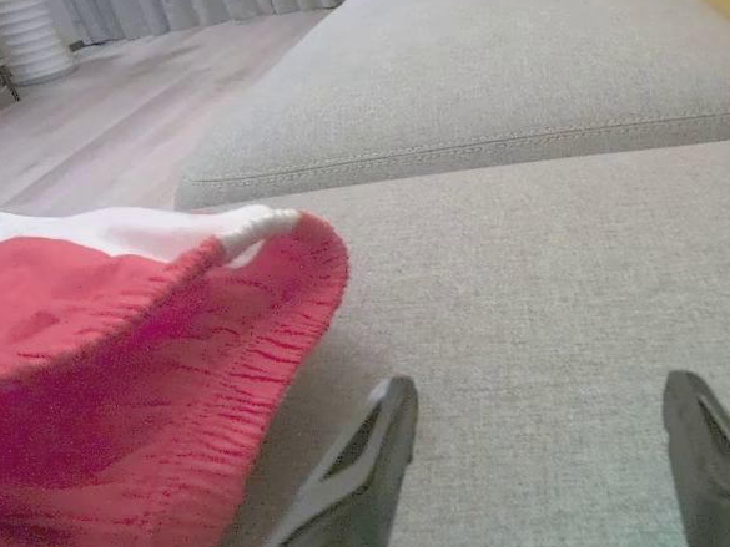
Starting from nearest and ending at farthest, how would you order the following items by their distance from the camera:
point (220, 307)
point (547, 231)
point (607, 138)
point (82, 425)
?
1. point (82, 425)
2. point (220, 307)
3. point (547, 231)
4. point (607, 138)

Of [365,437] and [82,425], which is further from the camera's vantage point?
[82,425]

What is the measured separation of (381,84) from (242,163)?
137 millimetres

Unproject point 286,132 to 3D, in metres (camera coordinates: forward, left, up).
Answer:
(0.551, 0.060, 0.113)

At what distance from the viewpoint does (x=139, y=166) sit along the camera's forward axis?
5.967ft

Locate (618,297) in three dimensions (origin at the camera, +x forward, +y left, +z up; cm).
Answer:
(19.1, -8.2, -0.7)

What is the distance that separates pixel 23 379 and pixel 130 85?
2.87 m

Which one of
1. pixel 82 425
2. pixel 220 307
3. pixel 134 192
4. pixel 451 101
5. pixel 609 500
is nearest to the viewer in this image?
pixel 609 500

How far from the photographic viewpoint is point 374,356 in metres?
0.20

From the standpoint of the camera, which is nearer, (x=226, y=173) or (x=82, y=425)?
(x=82, y=425)

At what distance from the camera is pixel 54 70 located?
3.25 m

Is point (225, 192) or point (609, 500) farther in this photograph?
point (225, 192)

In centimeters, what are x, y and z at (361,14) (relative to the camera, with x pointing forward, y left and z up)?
(86.3, 0.0, 33.4)

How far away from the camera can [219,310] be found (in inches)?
6.64

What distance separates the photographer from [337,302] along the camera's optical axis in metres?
0.17

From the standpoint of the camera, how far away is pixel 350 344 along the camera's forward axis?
20.4 cm

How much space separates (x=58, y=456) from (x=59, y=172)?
1.96 meters

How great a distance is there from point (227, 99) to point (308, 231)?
85.44 inches

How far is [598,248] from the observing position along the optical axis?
22.0 cm

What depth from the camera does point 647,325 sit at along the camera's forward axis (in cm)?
17.5

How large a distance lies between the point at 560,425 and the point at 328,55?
1.987 feet

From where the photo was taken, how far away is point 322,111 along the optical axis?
558mm

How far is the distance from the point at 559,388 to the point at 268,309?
0.08 metres
